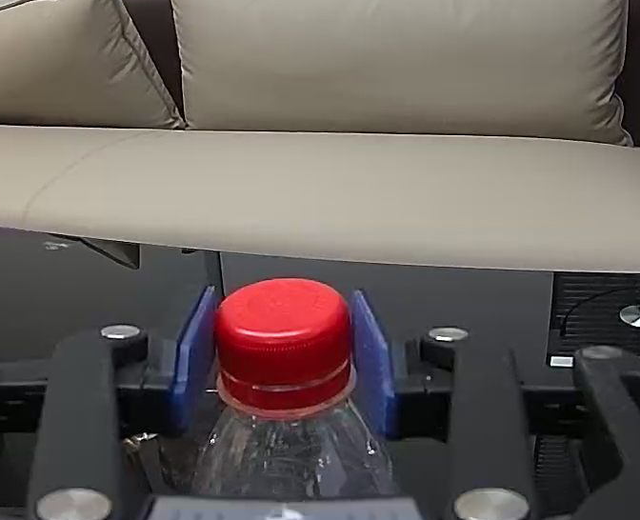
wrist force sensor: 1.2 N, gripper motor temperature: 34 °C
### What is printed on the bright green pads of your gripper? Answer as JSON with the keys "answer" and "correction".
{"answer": null, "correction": "The gripper pads are blue, not green, and no print is visible on them."}

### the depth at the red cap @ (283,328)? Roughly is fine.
13 centimetres

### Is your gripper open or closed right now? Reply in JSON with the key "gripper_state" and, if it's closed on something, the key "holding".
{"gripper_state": "closed", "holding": "the top of a bottle"}

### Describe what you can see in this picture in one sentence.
A gripper with blue pads is around the red top of a clear bottle, with a beige cushioned seat in the background.

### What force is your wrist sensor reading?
1.2 N

